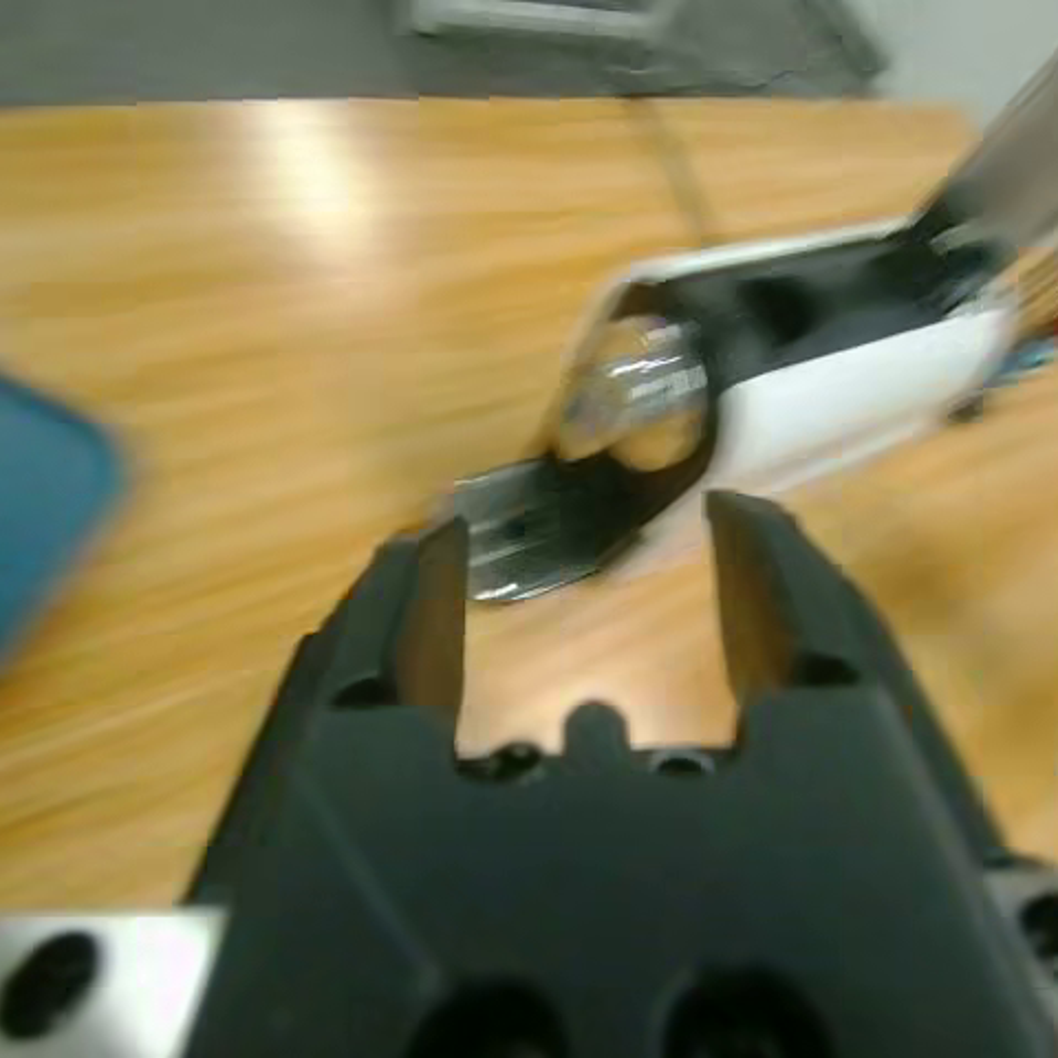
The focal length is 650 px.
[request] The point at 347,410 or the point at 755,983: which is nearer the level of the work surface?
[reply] the point at 347,410
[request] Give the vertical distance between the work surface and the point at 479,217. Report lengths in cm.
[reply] 0.0 centimetres
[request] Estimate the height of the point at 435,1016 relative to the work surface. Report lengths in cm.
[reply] 33.6 centimetres
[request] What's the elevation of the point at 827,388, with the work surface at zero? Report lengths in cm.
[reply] 20.5 centimetres
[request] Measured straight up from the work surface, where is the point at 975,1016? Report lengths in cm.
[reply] 35.0 centimetres
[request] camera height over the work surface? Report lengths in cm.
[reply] 38.4 centimetres
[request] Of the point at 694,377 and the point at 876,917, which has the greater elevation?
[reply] the point at 876,917
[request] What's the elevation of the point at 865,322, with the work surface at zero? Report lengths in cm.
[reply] 21.3 centimetres
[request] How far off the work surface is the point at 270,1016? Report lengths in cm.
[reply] 33.3 centimetres
